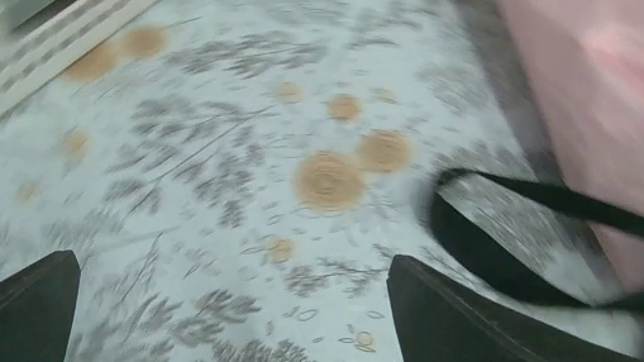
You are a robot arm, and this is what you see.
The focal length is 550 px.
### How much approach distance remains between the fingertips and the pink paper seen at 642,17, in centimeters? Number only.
18.4

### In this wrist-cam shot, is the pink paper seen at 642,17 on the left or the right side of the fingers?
right

